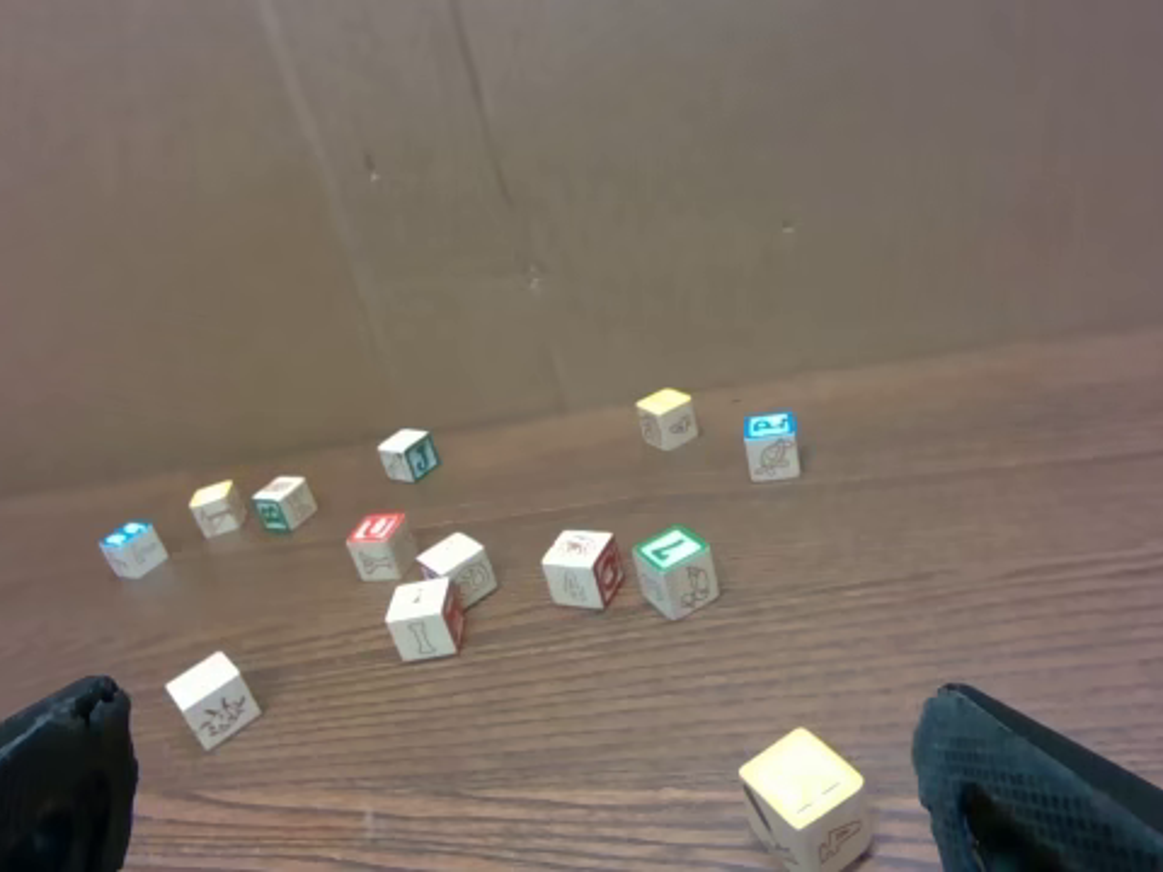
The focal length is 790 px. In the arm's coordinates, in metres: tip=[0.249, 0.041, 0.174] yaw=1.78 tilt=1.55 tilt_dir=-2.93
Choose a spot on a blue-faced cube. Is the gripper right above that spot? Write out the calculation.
Blue-faced cube: pixel (769, 427)
Where the gripper would land: below the image
Offset right in the image ≈ 0.098 m
Offset up in the image ≈ 0.361 m
Image right, in the arm's axes = (cos(yaw), sin(yaw)) = (cos(1.78), sin(1.78)) = (-0.208, 0.978)
Image up, in the arm's axes = (-sin(yaw), cos(yaw)) = (-0.978, -0.208)
Move = offset right × image right + offset up × image up = 0.098 × (-0.208, 0.978) + 0.361 × (-0.978, -0.208) = (-0.373, 0.021) m
New position = tip + move = (0.249, 0.041) + (-0.373, 0.021) = (-0.124, 0.062) m
Length of the move = √((-0.373)² + 0.021²) = 0.374 m
Lined up (within 0.02 m)? 0.374 ≥ 0.02, so no
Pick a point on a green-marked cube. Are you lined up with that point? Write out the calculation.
Green-marked cube: pixel (677, 570)
Where the gripper would land: below the image
Offset right in the image ≈ 0.023 m
Offset up in the image ≈ 0.244 m
Image right, in the arm's axes = (cos(yaw), sin(yaw)) = (cos(1.78), sin(1.78)) = (-0.208, 0.978)
Image up, in the arm's axes = (-sin(yaw), cos(yaw)) = (-0.978, -0.208)
Move = offset right × image right + offset up × image up = 0.023 × (-0.208, 0.978) + 0.244 × (-0.978, -0.208) = (-0.243, -0.028) m
New position = tip + move = (0.249, 0.041) + (-0.243, -0.028) = (0.006, 0.013) m
Length of the move = √((-0.243)² + (-0.028)²) = 0.245 m
Lined up (within 0.02 m)? 0.245 ≥ 0.02, so no
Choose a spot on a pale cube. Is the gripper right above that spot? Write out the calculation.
Pale cube: pixel (207, 691)
Where the gripper would land: below the image
Offset right in the image ≈ -0.215 m
Offset up in the image ≈ 0.223 m
Image right, in the arm's axes = (cos(yaw), sin(yaw)) = (cos(1.78), sin(1.78)) = (-0.208, 0.978)
Image up, in the arm's axes = (-sin(yaw), cos(yaw)) = (-0.978, -0.208)
Move = offset right × image right + offset up × image up = -0.215 × (-0.208, 0.978) + 0.223 × (-0.978, -0.208) = (-0.173, -0.257) m
New position = tip + move = (0.249, 0.041) + (-0.173, -0.257) = (0.076, -0.216) m
Length of the move = √((-0.173)² + (-0.257)²) = 0.310 m
Lined up (within 0.02 m)? 0.310 ≥ 0.02, so no
